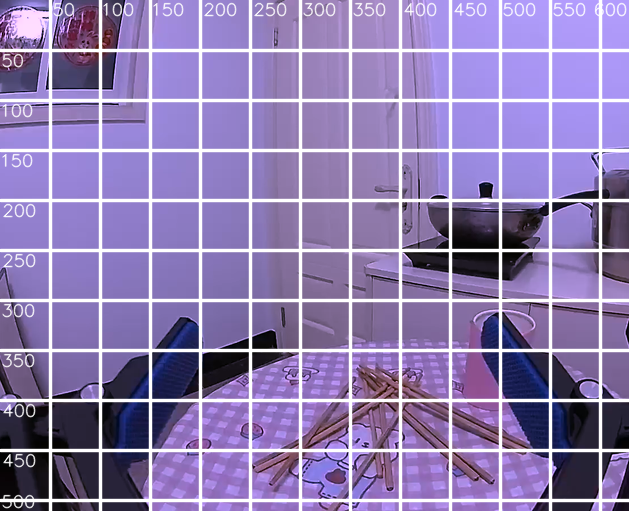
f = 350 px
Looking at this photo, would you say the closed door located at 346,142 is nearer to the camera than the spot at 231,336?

yes

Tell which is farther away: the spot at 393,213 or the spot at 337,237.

the spot at 337,237

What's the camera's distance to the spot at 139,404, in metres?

0.08 m

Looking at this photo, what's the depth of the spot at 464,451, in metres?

0.31 m

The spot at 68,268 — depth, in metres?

1.23 m

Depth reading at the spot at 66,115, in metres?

1.12 m

